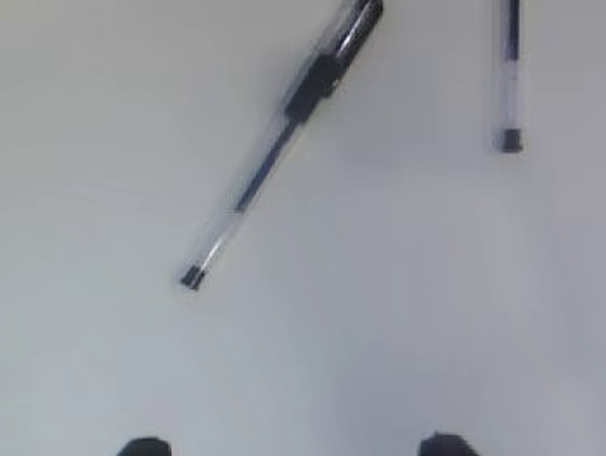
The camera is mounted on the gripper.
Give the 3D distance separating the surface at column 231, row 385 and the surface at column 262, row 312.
3.2cm
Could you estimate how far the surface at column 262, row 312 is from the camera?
34.4cm
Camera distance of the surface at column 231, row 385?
33.9cm
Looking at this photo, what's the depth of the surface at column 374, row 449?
34.0cm
